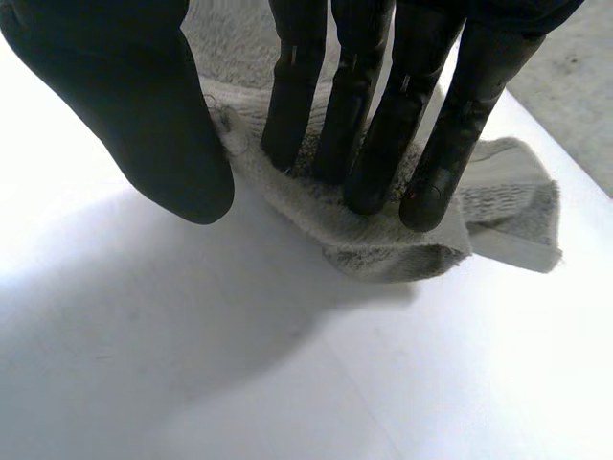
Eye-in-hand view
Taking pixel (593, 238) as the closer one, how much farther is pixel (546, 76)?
11.0 centimeters
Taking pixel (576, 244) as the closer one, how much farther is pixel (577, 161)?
13.9 centimeters
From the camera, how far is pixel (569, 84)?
50.8 centimeters
